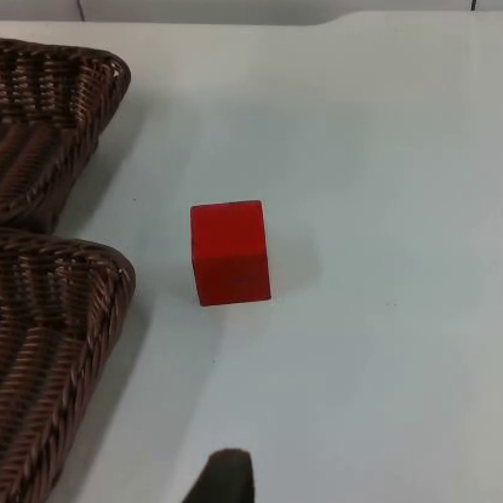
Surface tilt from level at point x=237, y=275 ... 89 deg
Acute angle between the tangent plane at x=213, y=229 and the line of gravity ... 89 deg
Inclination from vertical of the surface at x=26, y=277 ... 16 deg
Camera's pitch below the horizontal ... 46 deg
